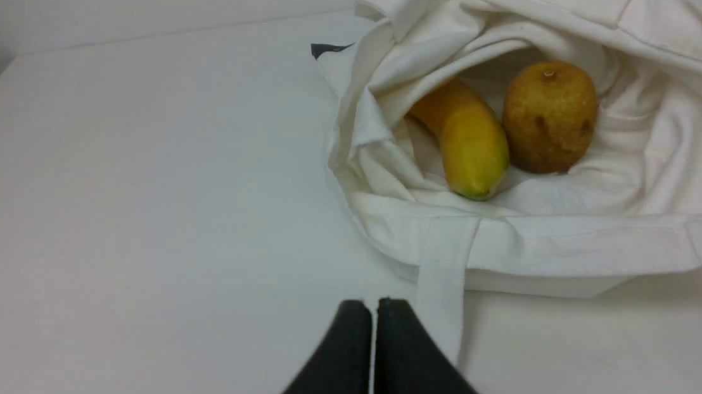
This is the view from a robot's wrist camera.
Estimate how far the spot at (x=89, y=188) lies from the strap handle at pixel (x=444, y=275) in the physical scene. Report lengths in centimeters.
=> 29.7
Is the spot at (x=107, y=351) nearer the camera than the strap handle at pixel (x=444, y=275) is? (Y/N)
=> N.
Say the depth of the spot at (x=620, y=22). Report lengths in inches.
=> 11.4
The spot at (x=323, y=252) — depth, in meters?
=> 0.350
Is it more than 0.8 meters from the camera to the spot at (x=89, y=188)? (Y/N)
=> N.
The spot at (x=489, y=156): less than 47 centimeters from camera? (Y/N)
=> Y.
